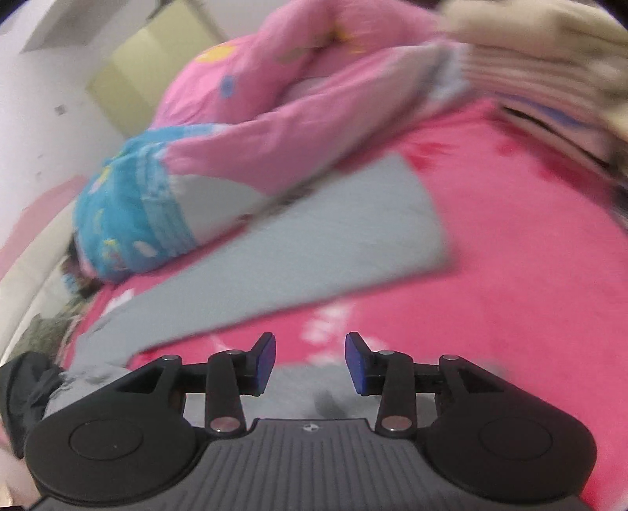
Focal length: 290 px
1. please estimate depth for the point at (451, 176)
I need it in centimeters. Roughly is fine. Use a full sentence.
Seen from the camera, the point at (451, 176) lies at a depth of 33 cm.
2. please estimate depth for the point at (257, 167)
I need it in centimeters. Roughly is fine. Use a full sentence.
Seen from the camera, the point at (257, 167) lies at a depth of 43 cm.
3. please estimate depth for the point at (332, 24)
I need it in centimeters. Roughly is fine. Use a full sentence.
Seen from the camera, the point at (332, 24) lies at a depth of 39 cm.
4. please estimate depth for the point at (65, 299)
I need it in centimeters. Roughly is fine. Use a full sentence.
Seen from the camera, the point at (65, 299) lies at a depth of 105 cm.
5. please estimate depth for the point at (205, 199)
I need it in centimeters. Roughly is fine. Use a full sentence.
Seen from the camera, the point at (205, 199) lies at a depth of 46 cm.
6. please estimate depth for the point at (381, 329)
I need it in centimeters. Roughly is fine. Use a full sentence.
Seen from the camera, the point at (381, 329) lies at a depth of 24 cm.
